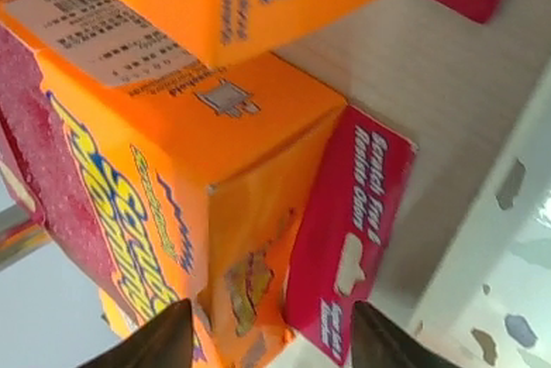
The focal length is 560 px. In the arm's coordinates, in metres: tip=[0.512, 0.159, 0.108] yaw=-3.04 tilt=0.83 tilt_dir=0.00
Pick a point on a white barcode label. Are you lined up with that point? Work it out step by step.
White barcode label: pixel (75, 16)
Spot straight below the gripper: (330, 272)
Gap right in the image: about -0.061 m
Gap up in the image: about 0.064 m
Image right, in the arm's axes = (cos(yaw), sin(yaw)) = (cos(-3.04), sin(-3.04)) = (-0.995, -0.101)
Image up, in the arm's axes = (-sin(yaw), cos(yaw)) = (0.101, -0.995)
Move = gap right * image right + gap up * image up = -0.061 * (-0.995, -0.101) + 0.064 * (0.101, -0.995) = (0.067, -0.058) m
Goal = tip + move = (0.512, 0.159) + (0.067, -0.058) = (0.579, 0.101) m
Distance to move = sqrt(0.067^2 + (-0.058)^2) = 0.089 m
Lined up (within 0.02 m)? 0.089 >= 0.02, so no
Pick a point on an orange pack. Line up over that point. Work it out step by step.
Orange pack: pixel (197, 157)
Spot straight below the gripper: (330, 272)
Gap right in the image: about -0.006 m
Gap up in the image: about 0.055 m
Image right, in the arm's axes = (cos(yaw), sin(yaw)) = (cos(-3.04), sin(-3.04)) = (-0.995, -0.101)
Image up, in the arm's axes = (-sin(yaw), cos(yaw)) = (0.101, -0.995)
Move = gap right * image right + gap up * image up = -0.006 * (-0.995, -0.101) + 0.055 * (0.101, -0.995) = (0.012, -0.054) m
Goal = tip + move = (0.512, 0.159) + (0.012, -0.054) = (0.524, 0.105) m
Distance to move = sqrt(0.012^2 + (-0.054)^2) = 0.055 m
Lined up already (within 0.02 m)? 0.055 >= 0.02, so no
